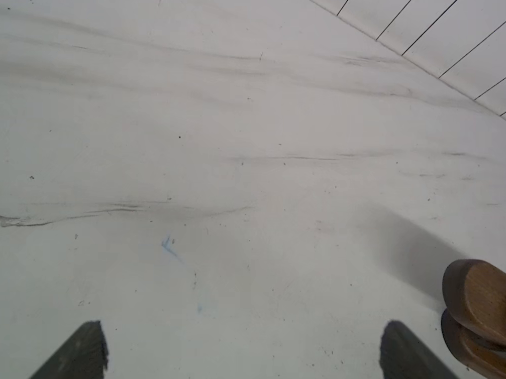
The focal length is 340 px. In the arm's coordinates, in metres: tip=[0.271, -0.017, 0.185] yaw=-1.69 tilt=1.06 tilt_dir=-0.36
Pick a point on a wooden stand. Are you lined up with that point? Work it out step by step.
Wooden stand: at (485, 322)
Going straight down, the gripper lands at: (139, 352)
Offset right in the picture ≈ 0.235 m
Offset up in the picture ≈ 0.017 m
Picture right, in the arm's axes = (cos(yaw), sin(yaw)) = (cos(-1.69), sin(-1.69)) = (-0.119, -0.993)
Picture up, in the arm's axes = (-sin(yaw), cos(yaw)) = (0.993, -0.119)
Move = offset right * picture right + offset up * picture up = 0.235 * (-0.119, -0.993) + 0.017 * (0.993, -0.119) = (-0.011, -0.235) m
Target = tip + move = (0.271, -0.017) + (-0.011, -0.235) = (0.260, -0.252) m
Length of the move = sqrt((-0.011)^2 + (-0.235)^2) = 0.235 m
Lined up (within 0.02 m)? 0.235 >= 0.02, so no
